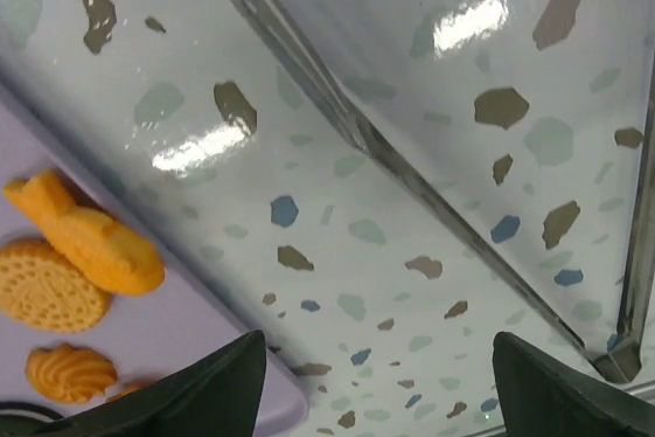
Q: Which way should the gripper drift, right or left, to bump into the purple tray at (154, 333)?
A: left
Q: From the wrist camera's view, on which side of the gripper, right or left, could another object sit while sharing the orange swirl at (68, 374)'s side?
A: left
Q: To measure how far the orange swirl is from the gripper, holding the tape's zero end at the orange swirl, which way would the tape run as seen from the camera, right or left?
A: right
